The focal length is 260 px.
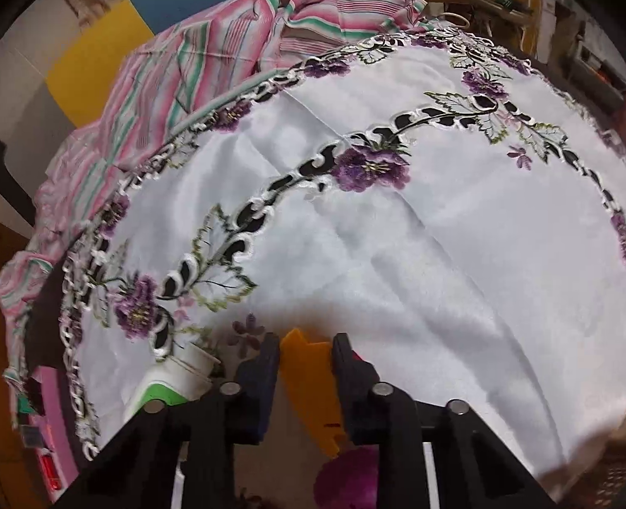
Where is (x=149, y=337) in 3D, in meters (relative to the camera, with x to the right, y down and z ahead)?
(-0.139, 0.068, 0.175)

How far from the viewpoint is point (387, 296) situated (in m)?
0.15

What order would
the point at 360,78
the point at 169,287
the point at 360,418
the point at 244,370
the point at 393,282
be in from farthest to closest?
1. the point at 360,78
2. the point at 169,287
3. the point at 393,282
4. the point at 244,370
5. the point at 360,418

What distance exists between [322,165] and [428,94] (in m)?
0.15

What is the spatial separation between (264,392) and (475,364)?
119mm

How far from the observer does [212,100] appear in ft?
1.22

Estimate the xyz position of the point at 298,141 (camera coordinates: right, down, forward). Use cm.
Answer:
(-1.3, -10.5, 21.9)

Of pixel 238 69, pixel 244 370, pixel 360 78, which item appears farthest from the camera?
pixel 238 69

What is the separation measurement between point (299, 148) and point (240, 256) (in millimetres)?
110

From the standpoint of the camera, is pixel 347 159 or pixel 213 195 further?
pixel 213 195

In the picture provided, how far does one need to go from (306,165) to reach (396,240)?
98 millimetres

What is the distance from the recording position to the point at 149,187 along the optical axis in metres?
0.26

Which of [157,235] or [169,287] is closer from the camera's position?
[169,287]

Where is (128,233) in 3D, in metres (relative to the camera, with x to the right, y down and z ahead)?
(-0.210, -0.029, 0.234)

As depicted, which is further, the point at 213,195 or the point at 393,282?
the point at 213,195

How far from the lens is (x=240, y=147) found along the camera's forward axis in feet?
0.78

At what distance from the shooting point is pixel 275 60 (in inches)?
13.05

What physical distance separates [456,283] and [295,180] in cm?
14.2

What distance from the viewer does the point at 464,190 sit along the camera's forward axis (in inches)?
6.37

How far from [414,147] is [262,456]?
0.25 meters

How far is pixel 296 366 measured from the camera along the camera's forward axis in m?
0.11

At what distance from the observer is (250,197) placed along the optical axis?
206mm

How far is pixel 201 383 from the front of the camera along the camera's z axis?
0.13m
